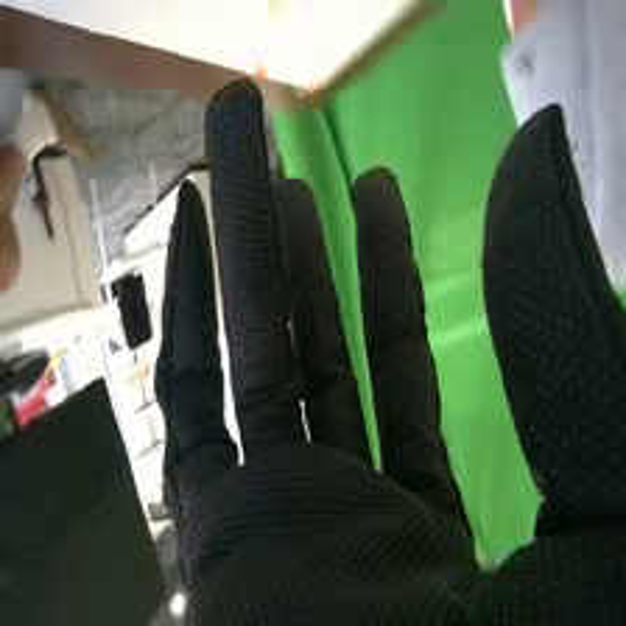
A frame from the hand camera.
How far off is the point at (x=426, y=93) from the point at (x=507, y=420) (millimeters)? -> 734 millimeters
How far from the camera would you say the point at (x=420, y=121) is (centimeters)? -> 109.4 centimeters
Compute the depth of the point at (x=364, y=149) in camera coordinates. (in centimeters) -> 120.6 centimeters
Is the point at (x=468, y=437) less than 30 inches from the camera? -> no
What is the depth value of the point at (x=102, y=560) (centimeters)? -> 70.8 centimeters
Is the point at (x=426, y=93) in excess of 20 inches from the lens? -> yes
